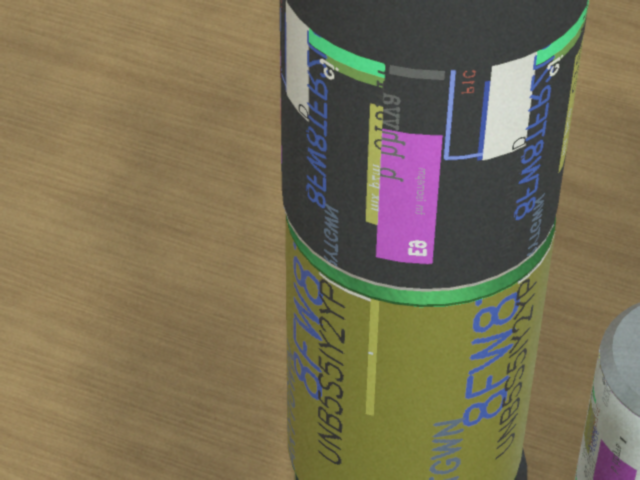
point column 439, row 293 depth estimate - 42.9cm
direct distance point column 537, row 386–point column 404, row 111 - 37.8cm
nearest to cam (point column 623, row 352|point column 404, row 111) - point column 404, row 111
